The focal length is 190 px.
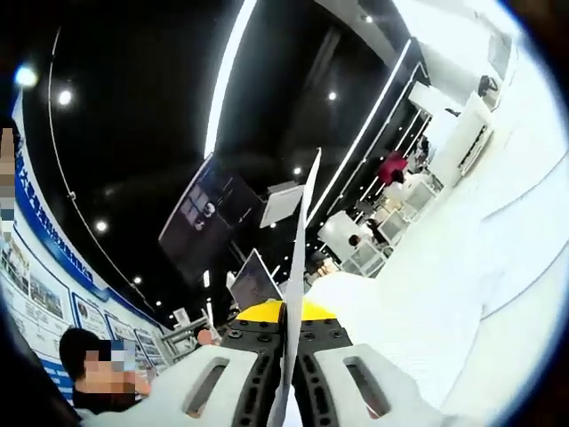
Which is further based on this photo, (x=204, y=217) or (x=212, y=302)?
(x=212, y=302)

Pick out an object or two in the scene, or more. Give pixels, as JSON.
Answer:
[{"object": "paper", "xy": [302, 223]}, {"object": "person", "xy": [88, 365]}]

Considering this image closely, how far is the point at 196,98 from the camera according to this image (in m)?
1.598

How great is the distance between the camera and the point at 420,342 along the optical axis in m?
0.124

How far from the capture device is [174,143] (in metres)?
1.824

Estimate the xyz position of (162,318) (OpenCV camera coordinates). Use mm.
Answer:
(-3557, 2948, 3961)

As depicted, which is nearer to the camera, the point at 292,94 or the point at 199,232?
the point at 199,232

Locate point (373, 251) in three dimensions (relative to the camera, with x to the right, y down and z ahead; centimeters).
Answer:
(140.9, 55.9, 271.2)

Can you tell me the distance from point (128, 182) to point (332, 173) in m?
4.133

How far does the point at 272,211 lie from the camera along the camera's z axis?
11.616 ft

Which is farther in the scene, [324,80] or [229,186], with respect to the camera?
[324,80]

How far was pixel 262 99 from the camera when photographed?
2101 millimetres

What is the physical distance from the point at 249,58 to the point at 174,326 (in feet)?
22.251

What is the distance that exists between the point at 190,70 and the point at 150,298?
176.32 inches

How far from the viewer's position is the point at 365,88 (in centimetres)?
283.5

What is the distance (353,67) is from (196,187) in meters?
3.285

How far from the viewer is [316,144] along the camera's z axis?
3.343 m

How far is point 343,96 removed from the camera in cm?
275.9
